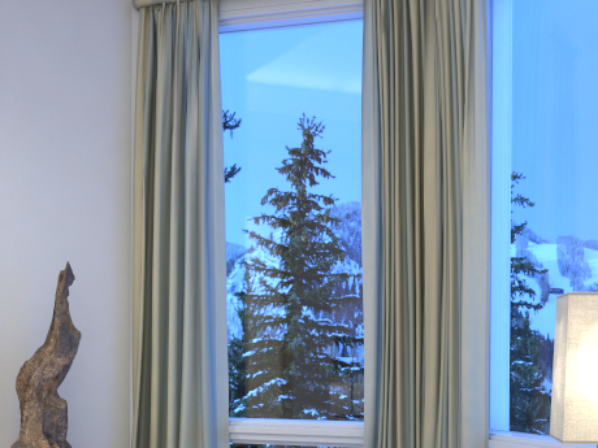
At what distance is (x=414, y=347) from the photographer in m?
3.91

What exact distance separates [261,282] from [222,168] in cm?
44

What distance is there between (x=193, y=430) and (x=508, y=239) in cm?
138

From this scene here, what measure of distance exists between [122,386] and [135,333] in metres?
0.21

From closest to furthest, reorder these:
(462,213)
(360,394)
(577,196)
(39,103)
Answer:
(577,196) < (462,213) < (360,394) < (39,103)

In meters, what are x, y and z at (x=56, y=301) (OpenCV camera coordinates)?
(-0.86, 0.28, 4.13)

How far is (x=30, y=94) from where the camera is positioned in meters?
4.37

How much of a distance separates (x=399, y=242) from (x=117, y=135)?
3.96ft

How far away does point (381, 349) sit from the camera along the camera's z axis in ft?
13.0

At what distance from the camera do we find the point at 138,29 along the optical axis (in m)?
4.46

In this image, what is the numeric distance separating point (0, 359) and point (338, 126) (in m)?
1.50

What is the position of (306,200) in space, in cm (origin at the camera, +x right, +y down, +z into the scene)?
(3, -8, 425)

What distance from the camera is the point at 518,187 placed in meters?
3.64

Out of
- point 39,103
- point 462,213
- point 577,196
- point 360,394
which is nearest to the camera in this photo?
point 577,196

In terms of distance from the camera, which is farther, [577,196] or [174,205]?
[174,205]

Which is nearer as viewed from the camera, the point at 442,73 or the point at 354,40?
the point at 442,73

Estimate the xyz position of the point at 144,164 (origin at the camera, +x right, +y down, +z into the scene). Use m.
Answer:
(-0.57, -0.22, 4.36)

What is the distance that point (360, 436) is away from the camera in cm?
399

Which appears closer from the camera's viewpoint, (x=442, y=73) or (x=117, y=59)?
(x=442, y=73)

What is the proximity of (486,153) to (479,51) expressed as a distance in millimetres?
323

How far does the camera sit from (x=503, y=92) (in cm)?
376

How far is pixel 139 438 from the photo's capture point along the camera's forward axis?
4.32m

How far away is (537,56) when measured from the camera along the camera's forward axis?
141 inches
